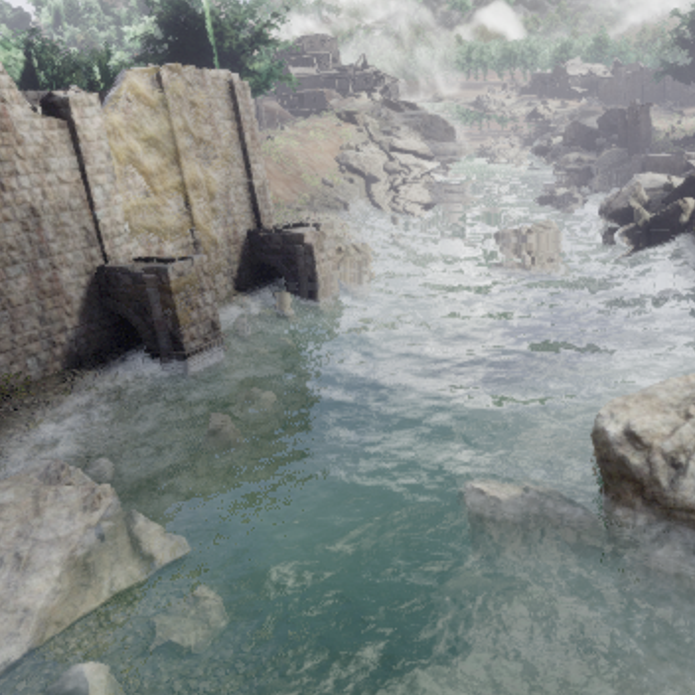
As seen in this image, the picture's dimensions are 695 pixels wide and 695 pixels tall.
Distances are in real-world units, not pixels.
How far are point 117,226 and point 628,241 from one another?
25.4 metres

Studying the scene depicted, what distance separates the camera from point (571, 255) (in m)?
35.3

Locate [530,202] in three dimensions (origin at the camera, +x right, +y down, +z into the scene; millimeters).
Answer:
(17423, -13560, 58450)

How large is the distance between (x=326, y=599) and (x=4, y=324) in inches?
555

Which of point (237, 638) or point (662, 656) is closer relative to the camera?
point (662, 656)

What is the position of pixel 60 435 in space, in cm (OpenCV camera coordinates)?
(-793, 257, 1925)

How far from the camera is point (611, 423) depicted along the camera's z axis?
11775 millimetres

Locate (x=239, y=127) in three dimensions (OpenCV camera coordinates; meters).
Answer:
(-4.72, -10.15, 31.33)

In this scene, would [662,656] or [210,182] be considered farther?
[210,182]

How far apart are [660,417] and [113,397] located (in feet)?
54.8

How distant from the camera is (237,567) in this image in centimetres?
1404

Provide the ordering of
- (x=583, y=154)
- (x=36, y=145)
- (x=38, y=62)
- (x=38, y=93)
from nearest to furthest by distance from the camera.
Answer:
(x=36, y=145)
(x=38, y=93)
(x=38, y=62)
(x=583, y=154)

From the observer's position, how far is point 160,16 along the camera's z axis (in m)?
49.9

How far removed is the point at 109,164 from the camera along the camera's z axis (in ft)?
80.0

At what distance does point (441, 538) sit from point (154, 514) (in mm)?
6975

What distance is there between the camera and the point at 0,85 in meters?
21.2

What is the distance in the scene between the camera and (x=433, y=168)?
69273mm

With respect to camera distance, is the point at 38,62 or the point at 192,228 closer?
the point at 192,228

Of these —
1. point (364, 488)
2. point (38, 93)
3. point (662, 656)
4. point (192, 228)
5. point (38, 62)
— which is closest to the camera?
point (662, 656)

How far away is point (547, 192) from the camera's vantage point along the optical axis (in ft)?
199

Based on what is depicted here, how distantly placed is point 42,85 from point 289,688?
42773 mm

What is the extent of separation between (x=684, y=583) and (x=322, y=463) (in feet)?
32.9

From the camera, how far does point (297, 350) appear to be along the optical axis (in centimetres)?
2582
